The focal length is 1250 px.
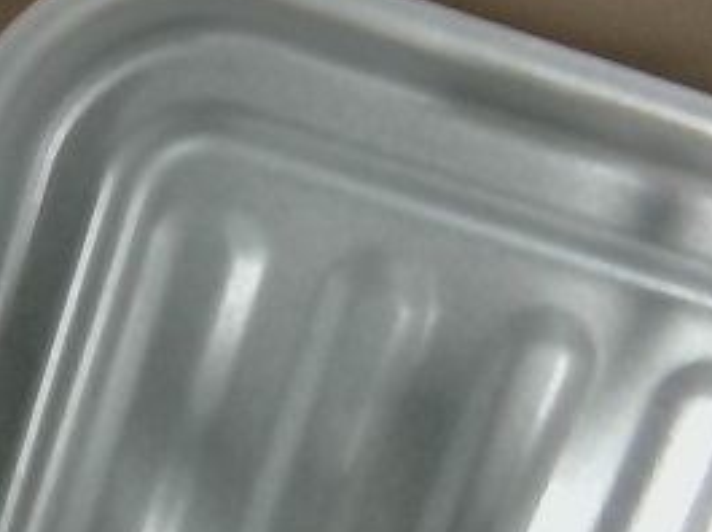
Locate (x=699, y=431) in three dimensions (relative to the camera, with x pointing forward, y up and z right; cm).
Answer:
(15.0, -1.9, 4.0)

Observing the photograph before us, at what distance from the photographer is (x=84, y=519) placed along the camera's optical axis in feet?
0.46

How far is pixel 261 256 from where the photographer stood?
0.14 metres

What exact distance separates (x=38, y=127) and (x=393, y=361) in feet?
0.15

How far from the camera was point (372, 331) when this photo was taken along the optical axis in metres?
0.14

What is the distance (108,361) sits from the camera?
0.454 ft

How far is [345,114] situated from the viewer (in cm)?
13.7

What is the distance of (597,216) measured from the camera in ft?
0.47

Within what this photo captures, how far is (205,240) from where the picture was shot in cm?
13.8

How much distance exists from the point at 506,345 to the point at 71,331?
0.162 ft

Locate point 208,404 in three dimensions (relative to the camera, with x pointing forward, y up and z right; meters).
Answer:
(0.141, -0.016, -0.017)

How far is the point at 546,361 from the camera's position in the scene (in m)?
0.15

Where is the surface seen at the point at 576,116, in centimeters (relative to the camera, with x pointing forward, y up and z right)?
(13.9, 1.6, 2.3)

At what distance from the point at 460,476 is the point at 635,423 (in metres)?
0.02

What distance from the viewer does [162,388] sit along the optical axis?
140 millimetres

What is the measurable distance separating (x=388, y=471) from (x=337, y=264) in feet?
0.08

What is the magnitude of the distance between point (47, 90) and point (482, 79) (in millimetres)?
46

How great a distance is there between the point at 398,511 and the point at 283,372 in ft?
0.07
